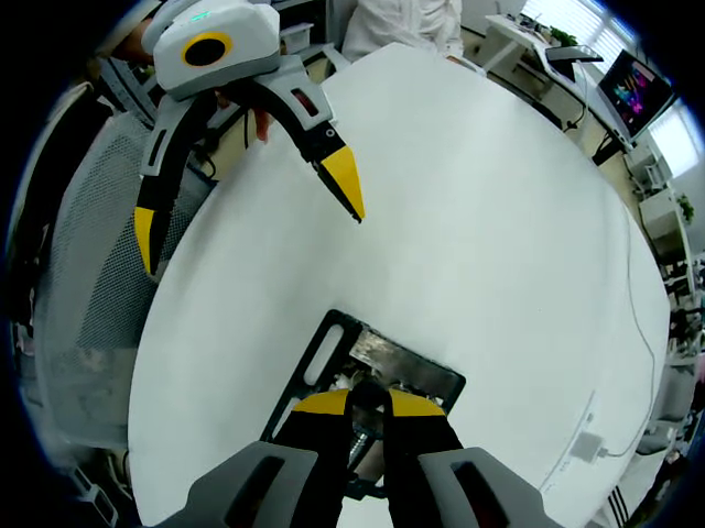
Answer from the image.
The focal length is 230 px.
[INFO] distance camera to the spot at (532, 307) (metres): 0.20
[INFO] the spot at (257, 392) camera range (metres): 0.17
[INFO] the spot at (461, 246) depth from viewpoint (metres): 0.20
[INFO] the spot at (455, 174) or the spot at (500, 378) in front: spot at (500, 378)
